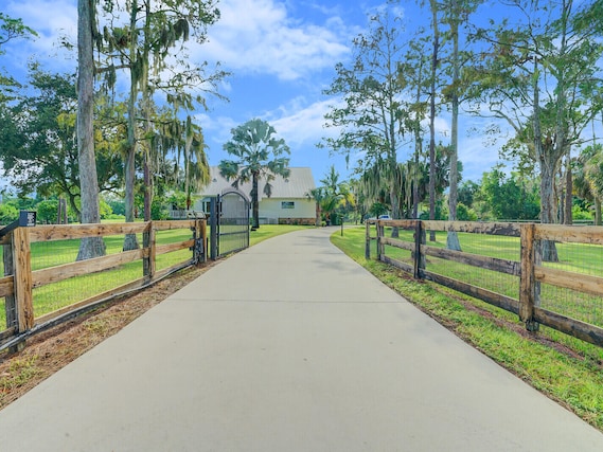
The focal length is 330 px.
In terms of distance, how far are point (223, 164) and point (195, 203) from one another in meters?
19.5

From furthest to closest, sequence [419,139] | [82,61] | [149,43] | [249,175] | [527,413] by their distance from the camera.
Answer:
[249,175]
[419,139]
[149,43]
[82,61]
[527,413]

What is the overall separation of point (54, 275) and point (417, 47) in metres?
15.2

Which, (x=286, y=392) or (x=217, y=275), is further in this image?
(x=217, y=275)

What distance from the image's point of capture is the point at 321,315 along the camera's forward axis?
4374 mm

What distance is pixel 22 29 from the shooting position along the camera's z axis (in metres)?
18.3

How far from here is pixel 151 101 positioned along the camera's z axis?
607 inches

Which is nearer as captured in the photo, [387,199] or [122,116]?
[122,116]

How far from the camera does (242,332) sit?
3.69 metres

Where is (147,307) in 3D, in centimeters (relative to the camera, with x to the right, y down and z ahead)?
(-221, 118, 471)

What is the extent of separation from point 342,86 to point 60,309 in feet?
62.6

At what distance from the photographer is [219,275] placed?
7092 mm

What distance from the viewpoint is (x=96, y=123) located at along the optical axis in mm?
13433

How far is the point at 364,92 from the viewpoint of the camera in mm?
19570

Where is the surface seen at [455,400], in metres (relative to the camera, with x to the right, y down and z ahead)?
(1.10, 1.26, 2.40)

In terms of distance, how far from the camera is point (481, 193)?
5430cm

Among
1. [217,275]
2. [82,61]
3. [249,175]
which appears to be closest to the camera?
[217,275]

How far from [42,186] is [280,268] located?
2240 cm

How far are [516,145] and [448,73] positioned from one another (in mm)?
7609

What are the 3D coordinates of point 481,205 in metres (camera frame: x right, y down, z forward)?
(28.84, -3.22, 53.69)

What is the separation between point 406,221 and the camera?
280 inches

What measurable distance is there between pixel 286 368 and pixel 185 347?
111cm

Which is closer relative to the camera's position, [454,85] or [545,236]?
[545,236]
